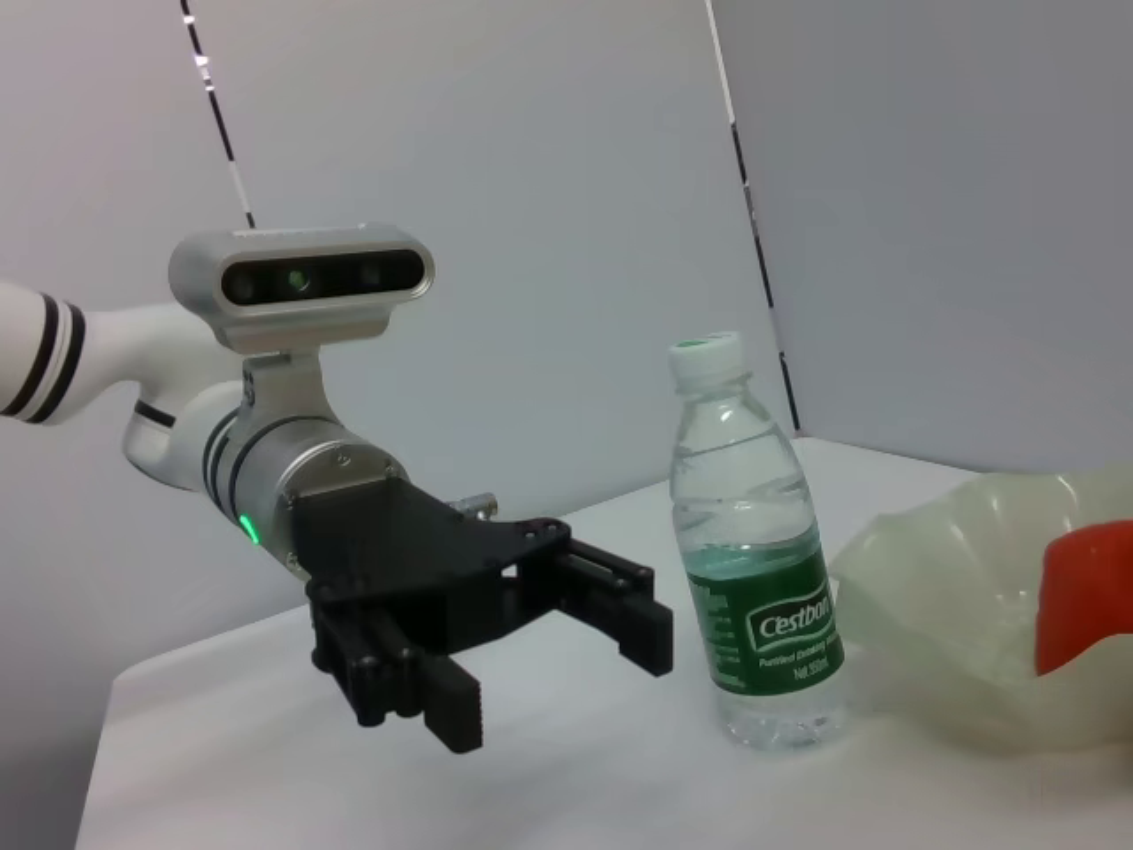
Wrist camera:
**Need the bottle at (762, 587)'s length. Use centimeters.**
17.6

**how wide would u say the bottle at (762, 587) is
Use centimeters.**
5.9

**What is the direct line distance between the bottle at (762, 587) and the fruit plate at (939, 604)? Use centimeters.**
12.5

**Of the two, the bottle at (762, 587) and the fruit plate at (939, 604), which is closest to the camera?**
bottle

